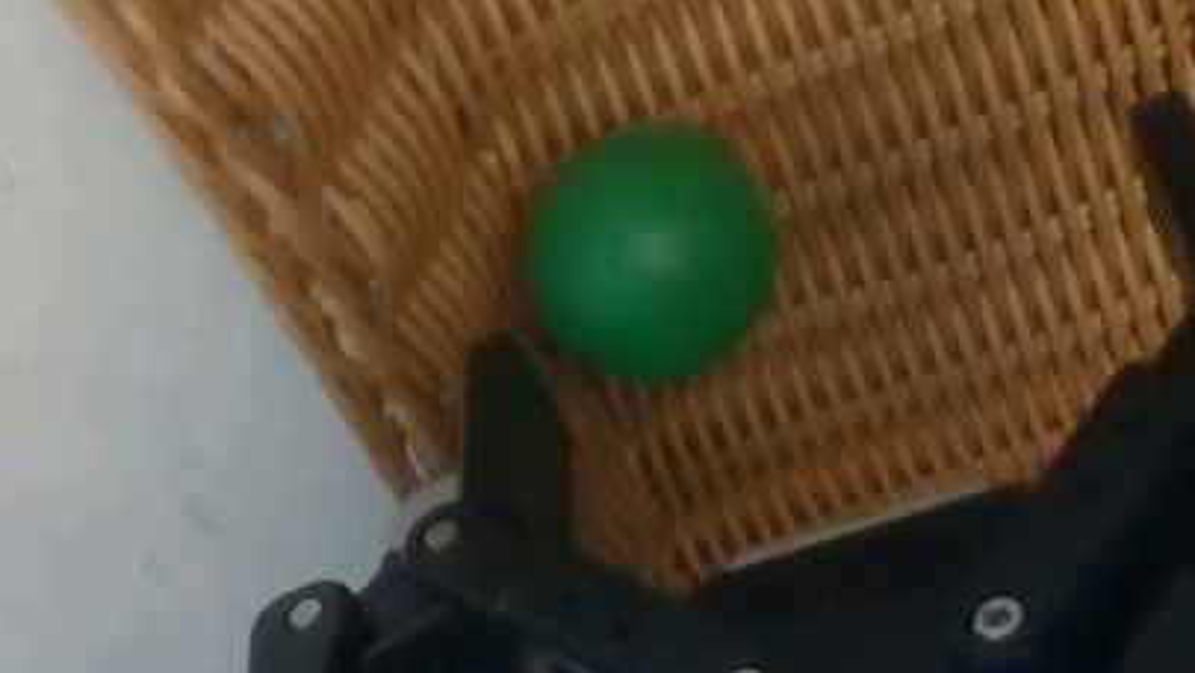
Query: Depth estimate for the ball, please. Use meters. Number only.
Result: 0.309
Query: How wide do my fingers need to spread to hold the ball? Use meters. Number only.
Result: 0.045
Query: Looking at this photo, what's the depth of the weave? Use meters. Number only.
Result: 0.321
